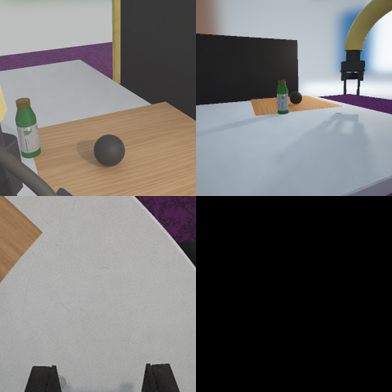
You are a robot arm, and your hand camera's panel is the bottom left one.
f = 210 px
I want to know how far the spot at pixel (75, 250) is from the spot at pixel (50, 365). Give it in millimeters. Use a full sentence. The straight-line distance between the spot at pixel (75, 250) and the spot at pixel (50, 365) is 101 mm.
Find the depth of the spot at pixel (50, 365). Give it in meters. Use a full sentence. The camera sees the spot at pixel (50, 365) at a depth of 0.170 m.
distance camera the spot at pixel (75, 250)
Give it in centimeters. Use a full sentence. From the viewpoint of this photo, the spot at pixel (75, 250) is 12.8 cm away.
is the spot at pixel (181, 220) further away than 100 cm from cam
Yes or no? no
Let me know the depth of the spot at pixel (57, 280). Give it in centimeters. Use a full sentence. The spot at pixel (57, 280) lies at roughly 13.7 cm from the camera.
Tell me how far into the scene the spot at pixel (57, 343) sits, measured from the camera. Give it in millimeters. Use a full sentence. The camera sees the spot at pixel (57, 343) at a depth of 159 mm.
